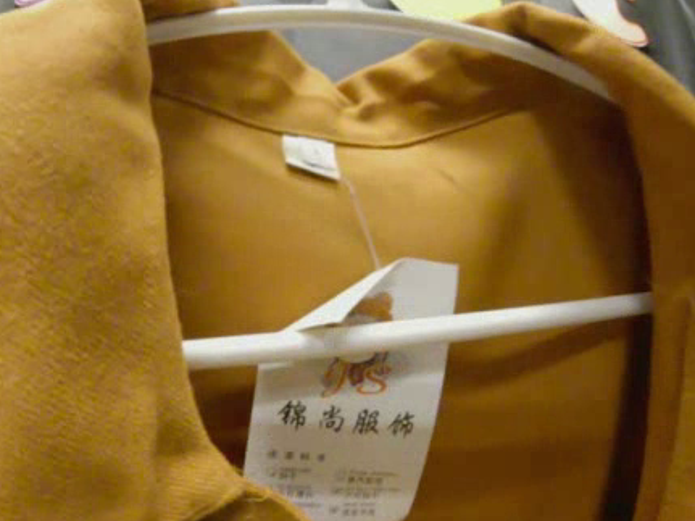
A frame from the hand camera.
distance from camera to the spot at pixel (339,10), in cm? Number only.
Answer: 12.1
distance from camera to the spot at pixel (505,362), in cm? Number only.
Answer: 13.0
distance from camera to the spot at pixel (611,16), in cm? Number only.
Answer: 68.0
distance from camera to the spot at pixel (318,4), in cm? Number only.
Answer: 61.4
